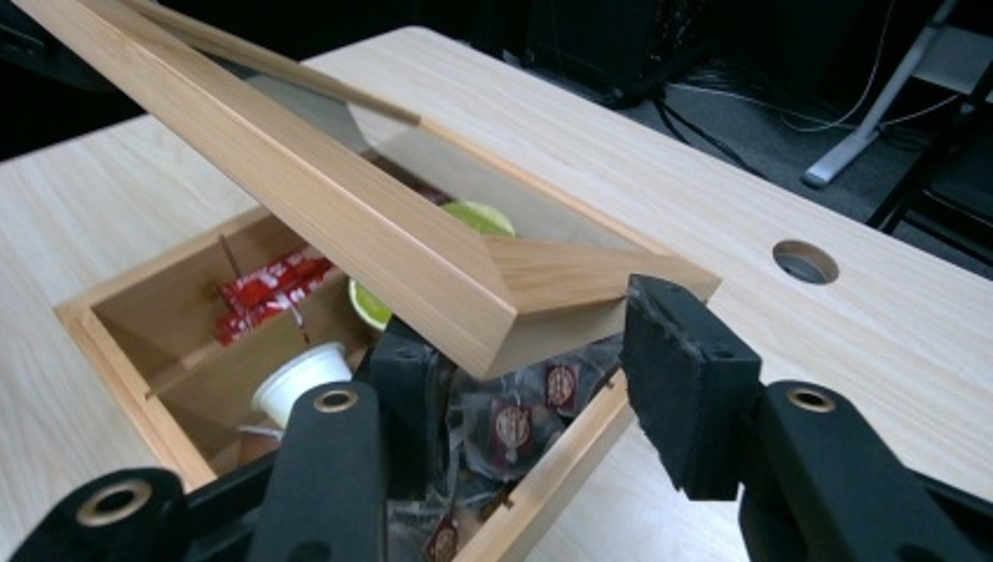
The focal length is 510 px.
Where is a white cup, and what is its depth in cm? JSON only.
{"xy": [319, 368], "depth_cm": 24.9}
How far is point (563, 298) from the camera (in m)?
0.086
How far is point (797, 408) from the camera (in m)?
0.064
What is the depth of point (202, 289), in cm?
28.4
